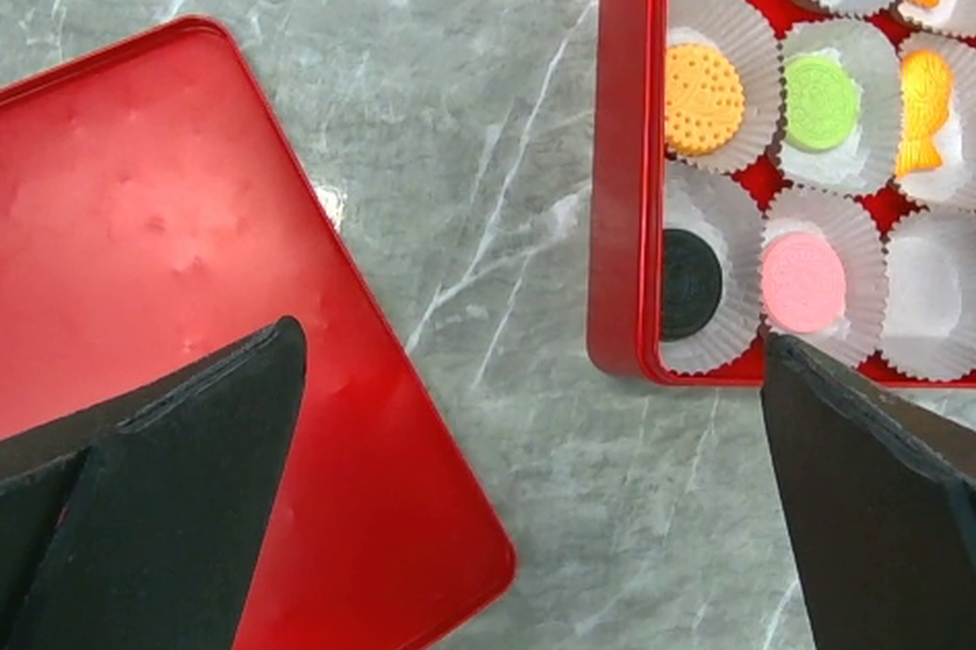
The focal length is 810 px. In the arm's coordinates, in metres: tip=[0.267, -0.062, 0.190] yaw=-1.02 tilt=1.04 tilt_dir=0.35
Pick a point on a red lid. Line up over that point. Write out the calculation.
Red lid: at (114, 215)
Spot straight below the gripper: (403, 349)
Offset right in the picture ~ -0.106 m
Offset up in the picture ~ 0.046 m
Picture right, in the arm's axes = (cos(yaw), sin(yaw)) = (cos(-1.02), sin(-1.02)) = (0.523, -0.852)
Picture up, in the arm's axes = (-sin(yaw), cos(yaw)) = (0.852, 0.523)
Move = offset right * picture right + offset up * picture up = -0.106 * (0.523, -0.852) + 0.046 * (0.852, 0.523) = (-0.016, 0.114) m
New position = tip + move = (0.267, -0.062) + (-0.016, 0.114) = (0.251, 0.052) m
Length of the move = sqrt((-0.016)**2 + 0.114**2) = 0.115 m
Already lined up (within 0.02 m)? 0.115 >= 0.02, so no
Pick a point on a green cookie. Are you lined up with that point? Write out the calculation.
Green cookie: at (820, 89)
Spot straight below the gripper: (403, 349)
Offset right in the picture ~ 0.183 m
Offset up in the picture ~ 0.120 m
Picture right, in the arm's axes = (cos(yaw), sin(yaw)) = (cos(-1.02), sin(-1.02)) = (0.523, -0.852)
Picture up, in the arm's axes = (-sin(yaw), cos(yaw)) = (0.852, 0.523)
Move = offset right * picture right + offset up * picture up = 0.183 * (0.523, -0.852) + 0.120 * (0.852, 0.523) = (0.198, -0.093) m
New position = tip + move = (0.267, -0.062) + (0.198, -0.093) = (0.465, -0.155) m
Length of the move = sqrt(0.198**2 + (-0.093)**2) = 0.219 m
Lined up (within 0.02 m)? 0.219 >= 0.02, so no
